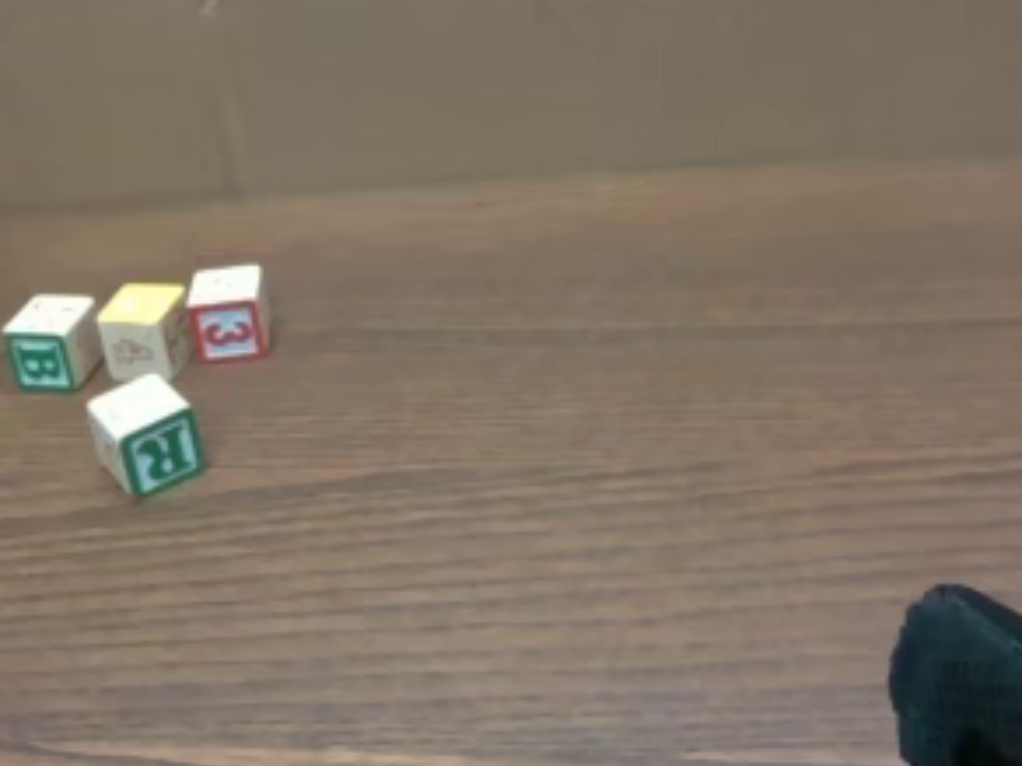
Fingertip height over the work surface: 185 millimetres
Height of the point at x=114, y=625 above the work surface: 0 millimetres
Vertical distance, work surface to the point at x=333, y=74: 68 millimetres
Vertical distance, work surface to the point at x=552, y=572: 0 millimetres
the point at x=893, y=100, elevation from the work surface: 31 millimetres
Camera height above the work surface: 257 millimetres
